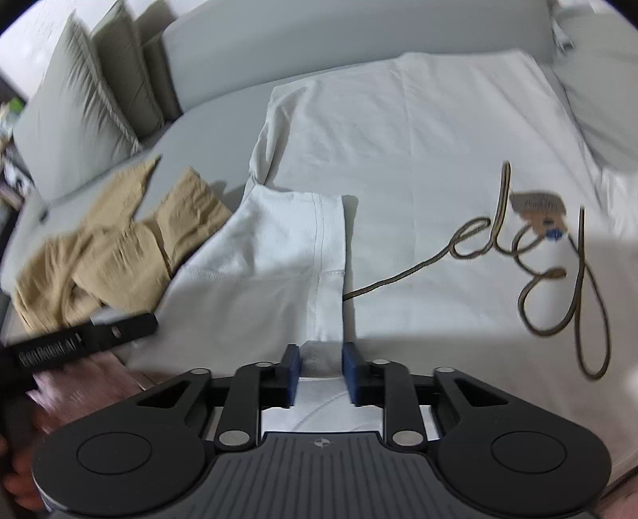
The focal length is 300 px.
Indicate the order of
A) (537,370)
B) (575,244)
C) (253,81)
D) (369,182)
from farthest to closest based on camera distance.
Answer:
(253,81), (369,182), (575,244), (537,370)

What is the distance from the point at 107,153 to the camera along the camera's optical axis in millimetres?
554

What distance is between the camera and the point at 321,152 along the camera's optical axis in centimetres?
30.0

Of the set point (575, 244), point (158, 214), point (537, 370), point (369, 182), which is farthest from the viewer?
point (158, 214)

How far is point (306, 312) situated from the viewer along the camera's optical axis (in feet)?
0.594

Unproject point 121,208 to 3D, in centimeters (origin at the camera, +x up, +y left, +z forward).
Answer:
(12.0, 34.7, 41.1)

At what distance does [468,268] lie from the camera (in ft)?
0.555

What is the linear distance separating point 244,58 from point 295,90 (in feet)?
0.754

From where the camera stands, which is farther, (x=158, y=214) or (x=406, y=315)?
(x=158, y=214)

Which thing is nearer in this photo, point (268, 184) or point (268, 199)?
point (268, 199)

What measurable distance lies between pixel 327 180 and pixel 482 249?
0.157 metres

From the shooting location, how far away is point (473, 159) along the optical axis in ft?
0.742

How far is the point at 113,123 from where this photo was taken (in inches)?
19.96

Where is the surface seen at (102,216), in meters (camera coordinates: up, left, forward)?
(0.116, 0.412, 0.429)

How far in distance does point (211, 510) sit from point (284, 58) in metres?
0.651

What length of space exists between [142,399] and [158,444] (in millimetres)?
23

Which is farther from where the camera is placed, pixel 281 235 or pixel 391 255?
pixel 281 235

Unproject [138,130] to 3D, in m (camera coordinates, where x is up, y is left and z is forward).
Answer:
(0.387, 0.486, 0.592)

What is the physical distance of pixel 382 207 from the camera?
0.225m

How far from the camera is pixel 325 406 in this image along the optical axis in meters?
0.148

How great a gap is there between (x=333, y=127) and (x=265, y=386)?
0.318 m

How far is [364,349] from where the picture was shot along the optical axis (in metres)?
0.160

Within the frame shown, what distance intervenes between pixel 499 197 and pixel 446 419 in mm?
190
